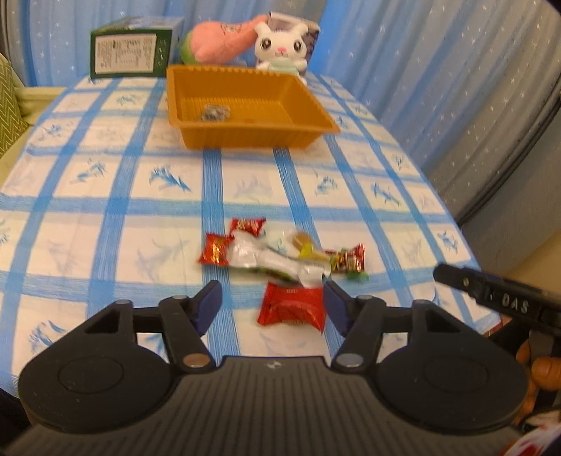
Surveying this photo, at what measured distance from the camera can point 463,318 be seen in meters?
0.302

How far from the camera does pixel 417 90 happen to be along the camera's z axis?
0.791 metres

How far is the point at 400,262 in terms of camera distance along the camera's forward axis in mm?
340

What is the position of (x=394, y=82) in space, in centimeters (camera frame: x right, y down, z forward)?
(44.5, -51.3, 78.8)

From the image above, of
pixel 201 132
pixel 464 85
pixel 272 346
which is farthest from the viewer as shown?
pixel 464 85

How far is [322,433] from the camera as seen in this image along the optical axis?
38mm

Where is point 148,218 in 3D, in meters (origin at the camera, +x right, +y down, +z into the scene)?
(-0.145, -0.004, 0.278)

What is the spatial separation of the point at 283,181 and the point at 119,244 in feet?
0.795

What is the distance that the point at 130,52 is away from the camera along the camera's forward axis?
432mm

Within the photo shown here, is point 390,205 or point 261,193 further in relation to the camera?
point 390,205

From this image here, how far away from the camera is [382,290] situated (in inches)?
11.84

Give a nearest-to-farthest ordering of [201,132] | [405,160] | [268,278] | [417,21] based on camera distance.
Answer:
[268,278] < [201,132] < [405,160] < [417,21]

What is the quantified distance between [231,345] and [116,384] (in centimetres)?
18.8

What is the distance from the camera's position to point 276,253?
272 millimetres

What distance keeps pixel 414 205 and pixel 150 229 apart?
1.450 ft

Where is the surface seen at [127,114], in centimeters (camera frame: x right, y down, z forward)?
(-26.3, -19.4, 38.8)

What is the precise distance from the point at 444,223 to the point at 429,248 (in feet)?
0.347

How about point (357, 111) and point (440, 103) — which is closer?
point (357, 111)

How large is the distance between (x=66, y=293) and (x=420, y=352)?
28.3 centimetres

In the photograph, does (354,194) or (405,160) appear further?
(405,160)

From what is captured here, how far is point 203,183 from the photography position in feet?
1.104

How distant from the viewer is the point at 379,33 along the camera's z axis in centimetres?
65.6

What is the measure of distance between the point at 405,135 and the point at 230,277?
1.043m
